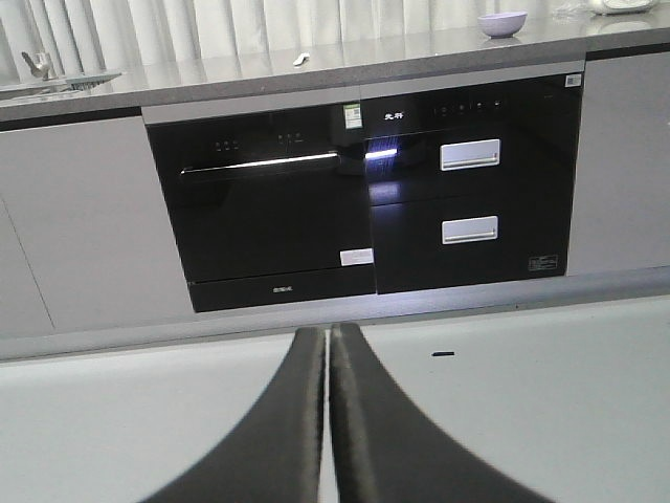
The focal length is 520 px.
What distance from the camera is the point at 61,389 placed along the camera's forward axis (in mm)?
1566

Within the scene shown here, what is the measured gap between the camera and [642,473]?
3.553ft

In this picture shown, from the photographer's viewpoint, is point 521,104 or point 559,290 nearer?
point 521,104

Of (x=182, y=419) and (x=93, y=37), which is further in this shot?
(x=93, y=37)

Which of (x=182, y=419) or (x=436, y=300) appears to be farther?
(x=436, y=300)

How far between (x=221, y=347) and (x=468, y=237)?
0.840m

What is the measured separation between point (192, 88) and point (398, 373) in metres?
0.960

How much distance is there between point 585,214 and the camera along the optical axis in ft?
5.025

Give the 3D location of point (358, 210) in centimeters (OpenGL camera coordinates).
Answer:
(10.9, 6.0, -152.2)

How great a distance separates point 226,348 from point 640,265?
1300mm

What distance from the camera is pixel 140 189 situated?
4.999ft

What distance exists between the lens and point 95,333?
5.504 feet

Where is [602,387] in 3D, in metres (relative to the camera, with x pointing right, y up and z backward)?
(0.704, -0.391, -1.321)

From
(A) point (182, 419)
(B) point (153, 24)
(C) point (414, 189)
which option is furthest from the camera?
(B) point (153, 24)

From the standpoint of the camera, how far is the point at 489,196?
59.39 inches

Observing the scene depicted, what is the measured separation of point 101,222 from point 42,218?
0.168 m

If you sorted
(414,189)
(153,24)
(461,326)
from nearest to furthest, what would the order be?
(414,189) < (461,326) < (153,24)

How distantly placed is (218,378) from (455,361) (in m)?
0.683

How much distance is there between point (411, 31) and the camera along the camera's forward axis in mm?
1893

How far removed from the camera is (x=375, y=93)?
1376 millimetres

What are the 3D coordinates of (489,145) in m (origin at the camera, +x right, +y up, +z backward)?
(0.463, 0.236, -1.442)

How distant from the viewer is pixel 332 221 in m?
1.536

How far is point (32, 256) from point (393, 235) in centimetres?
109.9
